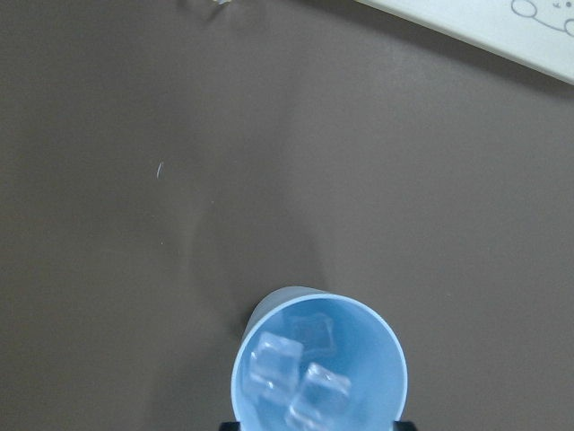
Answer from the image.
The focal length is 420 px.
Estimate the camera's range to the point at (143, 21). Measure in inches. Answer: Close to 9.6 in.
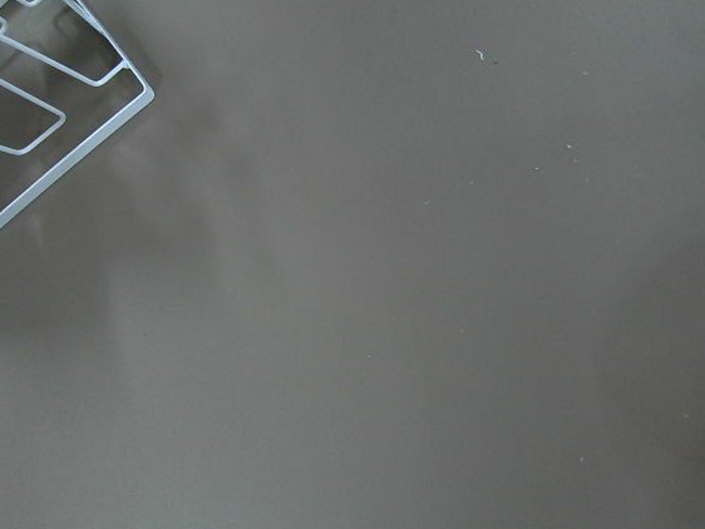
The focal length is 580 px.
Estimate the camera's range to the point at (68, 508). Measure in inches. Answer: Close to 15.7 in.
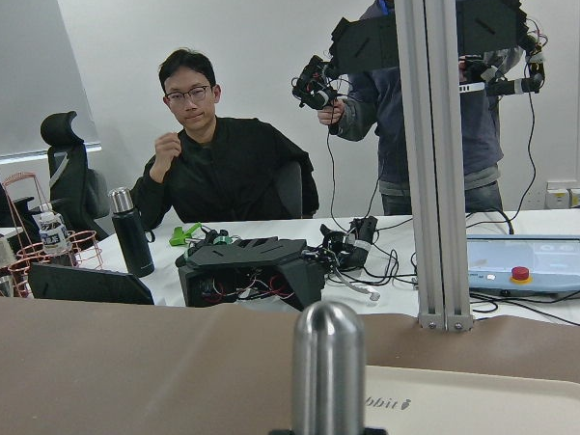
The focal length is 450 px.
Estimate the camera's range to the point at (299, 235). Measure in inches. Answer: Close to 52.5 in.
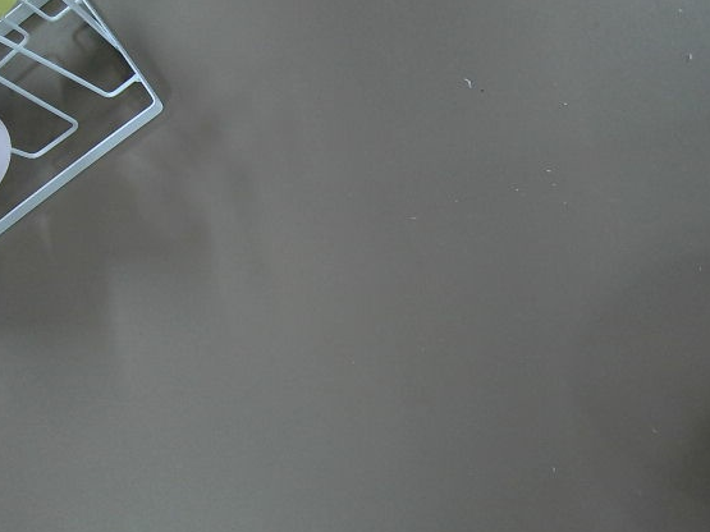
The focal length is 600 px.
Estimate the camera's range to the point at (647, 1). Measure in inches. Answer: Close to 16.4 in.
